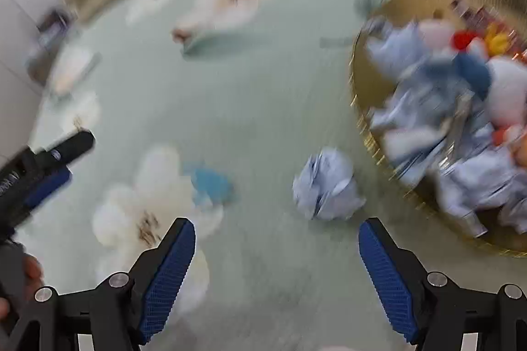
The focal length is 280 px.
Q: Width of the crumpled paper ball located at (x=327, y=191) please.
A: 1.9 inches
Q: Distance of the crumpled paper ball located at (x=327, y=191) from the lens?
A: 7.6 inches
Q: Let me know the depth of the floral bedspread located at (x=263, y=107).
A: 11.5 inches
